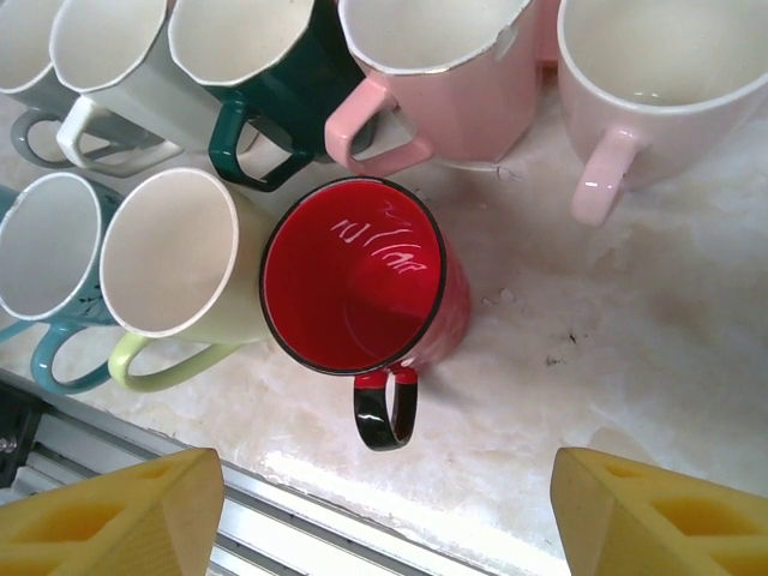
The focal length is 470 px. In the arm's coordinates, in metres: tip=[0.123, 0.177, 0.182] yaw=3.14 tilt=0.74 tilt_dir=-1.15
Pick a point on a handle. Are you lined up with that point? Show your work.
Handle: pixel (382, 435)
Going straight down, the gripper lands at: (498, 420)
Error right in the image ≈ -0.039 m
Error up in the image ≈ -0.002 m
Image right, in the arm's axes = (cos(yaw), sin(yaw)) = (cos(3.14), sin(3.14)) = (-1.000, 0.002)
Image up, in the arm's axes = (-sin(yaw), cos(yaw)) = (-0.002, -1.000)
Move = error right × image right + error up × image up = -0.039 × (-1.000, 0.002) + (-0.002) × (-0.002, -1.000) = (0.039, 0.002) m
Target = tip + move = (0.123, 0.177) + (0.039, 0.002) = (0.162, 0.179) m
Length of the move = √(0.039² + 0.002²) = 0.039 m
Lined up (within 0.02 m)? 0.039 ≥ 0.02, so no
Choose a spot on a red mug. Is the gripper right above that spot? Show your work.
Red mug: pixel (364, 287)
Going straight down, the gripper lands at: (498, 420)
Error right in the image ≈ -0.074 m
Error up in the image ≈ 0.078 m
Image right, in the arm's axes = (cos(yaw), sin(yaw)) = (cos(3.14), sin(3.14)) = (-1.000, 0.002)
Image up, in the arm's axes = (-sin(yaw), cos(yaw)) = (-0.002, -1.000)
Move = error right × image right + error up × image up = -0.074 × (-1.000, 0.002) + 0.078 × (-0.002, -1.000) = (0.074, -0.078) m
Target = tip + move = (0.123, 0.177) + (0.074, -0.078) = (0.197, 0.099) m
Length of the move = √(0.074² + (-0.078)²) = 0.108 m
Lined up (within 0.02 m)? 0.108 ≥ 0.02, so no
